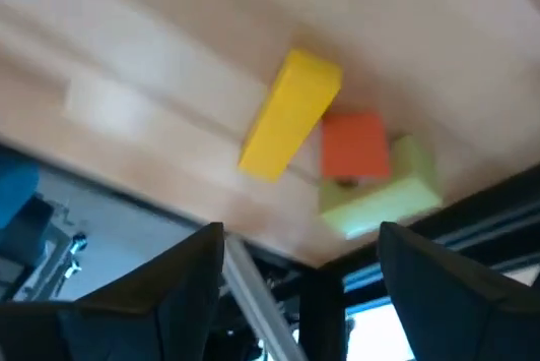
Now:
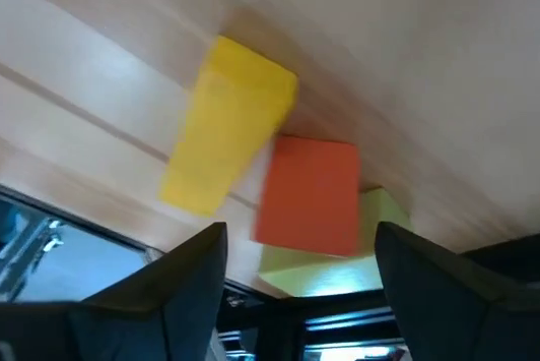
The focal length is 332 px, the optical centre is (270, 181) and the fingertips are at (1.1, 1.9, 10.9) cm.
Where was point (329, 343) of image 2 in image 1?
[369, 301]
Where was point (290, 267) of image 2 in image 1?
[343, 204]
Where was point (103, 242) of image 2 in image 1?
[170, 229]
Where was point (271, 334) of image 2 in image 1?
[311, 300]
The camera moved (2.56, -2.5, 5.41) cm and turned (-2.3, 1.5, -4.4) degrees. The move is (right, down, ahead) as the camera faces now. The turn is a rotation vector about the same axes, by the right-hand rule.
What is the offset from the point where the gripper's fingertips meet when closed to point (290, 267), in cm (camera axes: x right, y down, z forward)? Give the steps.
In image 1: (343, 204)
Lens distortion: small
Corrected for the turn = (343, 204) rotated by (2.3, -1.5, 4.4) degrees = (332, 196)
Disparity in y = 196 - 267 = -71 px
Pixels from centre = 196 - 181 = 15 px
Depth = (focal length * move down - pixels from centre * move ahead) / disparity = (332 * (-2.5) - 15 * 5.41) / (-71) = (-830 - 81.15) / (-71) = -911.15 / (-71) = 12.8 cm
Right of the camera = (x - centre x) * depth / focal length = (290 - 270) * 12.8 / 332 = 0.8 cm
Down from the camera = (y - centre y) * depth / focal length = (267 - 181) * 12.8 / 332 = 3.3 cm
From the fingertips = (right, down, depth) - fingertips = (0.8, 3.3, 12.8) - (1.1, 1.9, 10.9) = (-0.3, 1.4, 1.9) cm
Would the fingertips close on that exact spot? no
